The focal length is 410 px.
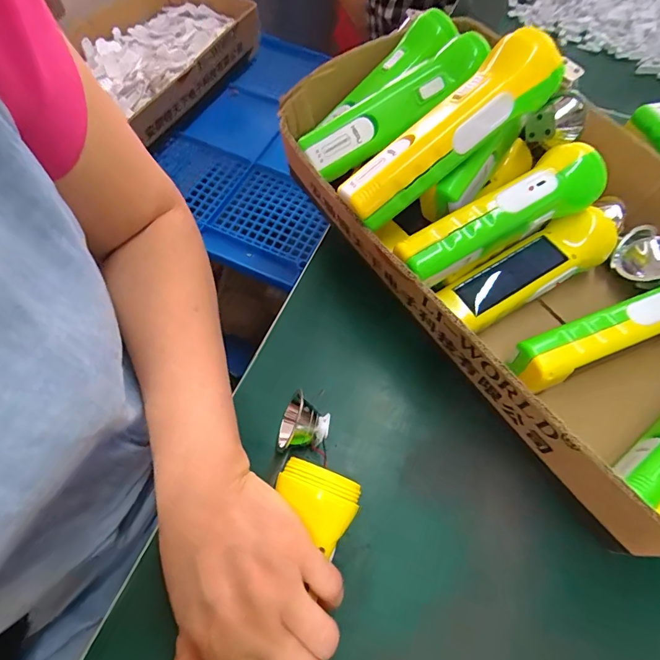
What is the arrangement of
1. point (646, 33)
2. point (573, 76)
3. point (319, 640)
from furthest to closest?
point (646, 33)
point (573, 76)
point (319, 640)

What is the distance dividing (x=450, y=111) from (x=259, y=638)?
328 mm

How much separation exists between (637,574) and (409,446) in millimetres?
159

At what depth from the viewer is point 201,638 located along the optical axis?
7.79 inches

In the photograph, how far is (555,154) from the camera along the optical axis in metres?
0.31

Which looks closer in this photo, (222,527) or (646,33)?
(222,527)

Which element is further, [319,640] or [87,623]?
[87,623]

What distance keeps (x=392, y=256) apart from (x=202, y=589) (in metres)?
0.22

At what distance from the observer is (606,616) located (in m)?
0.25

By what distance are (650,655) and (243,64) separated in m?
0.94

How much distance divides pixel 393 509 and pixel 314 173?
25.6 centimetres

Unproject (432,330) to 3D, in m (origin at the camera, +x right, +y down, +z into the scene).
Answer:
(0.075, 0.001, 0.301)

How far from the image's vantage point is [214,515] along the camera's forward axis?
22.1 cm

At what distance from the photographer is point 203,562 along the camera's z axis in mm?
210

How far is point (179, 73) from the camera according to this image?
0.63 meters

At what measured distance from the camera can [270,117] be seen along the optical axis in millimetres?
719

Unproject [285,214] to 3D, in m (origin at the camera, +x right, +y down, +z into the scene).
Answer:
(-0.069, -0.179, 0.634)

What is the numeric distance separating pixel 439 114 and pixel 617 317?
0.19 m

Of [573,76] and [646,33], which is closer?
[573,76]

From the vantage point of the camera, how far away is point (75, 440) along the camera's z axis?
0.19 metres

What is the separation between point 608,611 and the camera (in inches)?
10.01

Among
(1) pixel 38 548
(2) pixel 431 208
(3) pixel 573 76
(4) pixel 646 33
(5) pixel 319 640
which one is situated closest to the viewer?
(5) pixel 319 640

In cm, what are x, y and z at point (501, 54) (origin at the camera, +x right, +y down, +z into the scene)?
(11.3, -18.2, 27.0)
